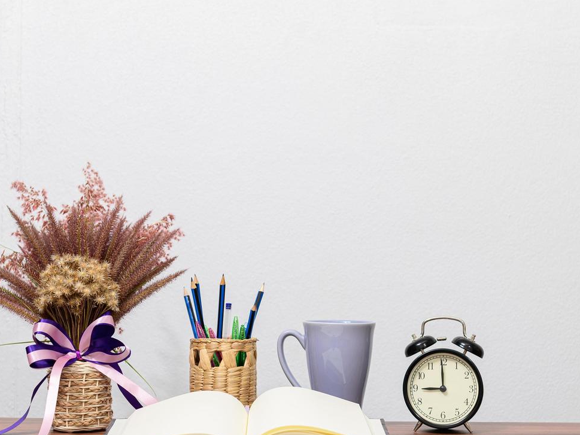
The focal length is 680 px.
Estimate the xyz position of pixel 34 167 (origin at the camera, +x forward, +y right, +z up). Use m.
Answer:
(1.24, -0.45, 0.09)

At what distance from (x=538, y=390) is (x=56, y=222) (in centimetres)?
83

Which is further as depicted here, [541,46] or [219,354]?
[541,46]

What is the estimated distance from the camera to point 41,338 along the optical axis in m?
1.10

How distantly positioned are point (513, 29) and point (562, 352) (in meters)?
0.58

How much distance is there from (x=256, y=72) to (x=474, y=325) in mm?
589

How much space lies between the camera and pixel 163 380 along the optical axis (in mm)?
1201

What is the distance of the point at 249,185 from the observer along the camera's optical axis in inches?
47.7

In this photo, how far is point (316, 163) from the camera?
1.21m

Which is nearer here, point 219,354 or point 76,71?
point 219,354

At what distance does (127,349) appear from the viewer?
0.93m

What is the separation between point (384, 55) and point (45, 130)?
2.02 feet

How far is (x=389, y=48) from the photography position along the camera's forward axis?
1.21 m

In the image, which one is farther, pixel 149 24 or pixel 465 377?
pixel 149 24

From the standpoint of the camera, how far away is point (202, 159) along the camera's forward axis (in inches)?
48.0

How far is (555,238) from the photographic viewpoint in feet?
3.87

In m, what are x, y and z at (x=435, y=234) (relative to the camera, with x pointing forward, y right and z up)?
(1.19, 0.26, -0.03)

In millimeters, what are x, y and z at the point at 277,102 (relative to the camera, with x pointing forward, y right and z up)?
(1216, -22, 204)

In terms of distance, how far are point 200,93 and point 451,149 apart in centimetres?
46

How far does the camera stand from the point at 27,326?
1.22m

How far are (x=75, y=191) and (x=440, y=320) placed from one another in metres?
0.68
